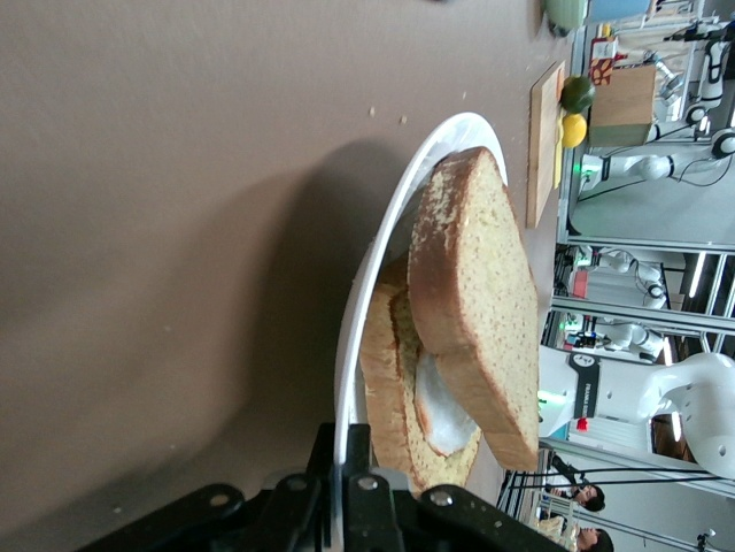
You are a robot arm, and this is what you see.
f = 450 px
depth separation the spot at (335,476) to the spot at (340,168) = 3 in
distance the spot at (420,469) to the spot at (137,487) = 4 in
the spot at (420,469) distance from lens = 7 in
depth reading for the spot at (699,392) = 30 in
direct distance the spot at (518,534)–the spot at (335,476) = 2 in
